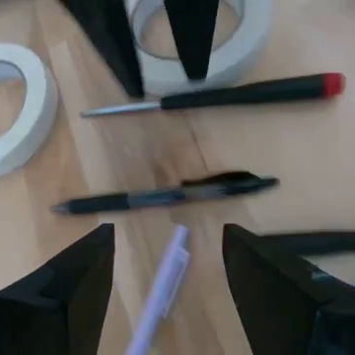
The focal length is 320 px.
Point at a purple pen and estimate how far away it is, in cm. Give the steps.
Location: (164, 271)
Edges: (152, 288), (175, 297)
Size in the image = sqrt((175 - 152)^2 + (297 - 288)^2) = 25 px
Physical size ≈ 1.4 cm
Depth = focal length * physical size / size in the image = 320 * 1.4 / 25 = 17.9 cm
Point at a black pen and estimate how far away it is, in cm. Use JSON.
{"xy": [157, 193], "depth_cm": 19.7}
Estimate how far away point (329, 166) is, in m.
0.180
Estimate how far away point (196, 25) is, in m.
0.147
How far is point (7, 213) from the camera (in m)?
0.227
